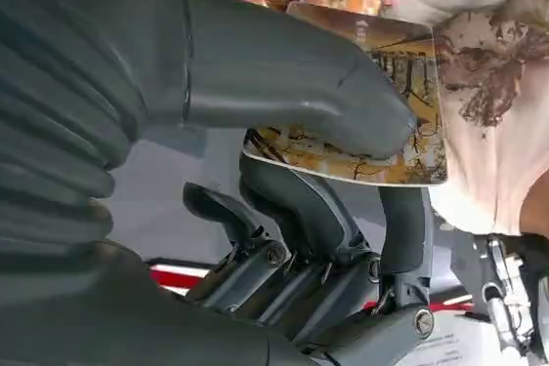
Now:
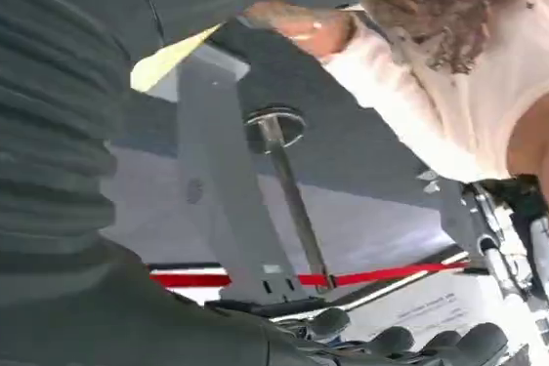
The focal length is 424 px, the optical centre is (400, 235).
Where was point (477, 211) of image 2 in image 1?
[487, 257]
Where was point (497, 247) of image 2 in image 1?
[502, 297]
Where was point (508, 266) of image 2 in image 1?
[510, 318]
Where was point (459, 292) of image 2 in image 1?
[459, 335]
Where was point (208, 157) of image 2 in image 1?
[231, 164]
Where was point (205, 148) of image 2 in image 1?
[230, 155]
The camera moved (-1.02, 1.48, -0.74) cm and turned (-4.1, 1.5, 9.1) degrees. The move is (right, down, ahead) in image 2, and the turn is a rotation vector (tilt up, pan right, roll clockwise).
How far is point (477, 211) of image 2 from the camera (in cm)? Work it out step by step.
Match in image 1: (487, 257)
Lens distortion: small
Without the rotation = (487, 257) rotated by (4.1, -1.5, -9.1) degrees = (476, 214)
Parallax in y = 214 − 211 = 3 px, too small to triangulate
Depth ≈ 204.6 cm
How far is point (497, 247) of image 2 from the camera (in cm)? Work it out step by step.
Match in image 1: (502, 297)
Lens distortion: small
Without the rotation = (502, 297) rotated by (4.1, -1.5, -9.1) degrees = (496, 250)
Parallax in y = 250 − 247 = 3 px, too small to triangulate
Depth ≈ 197.2 cm
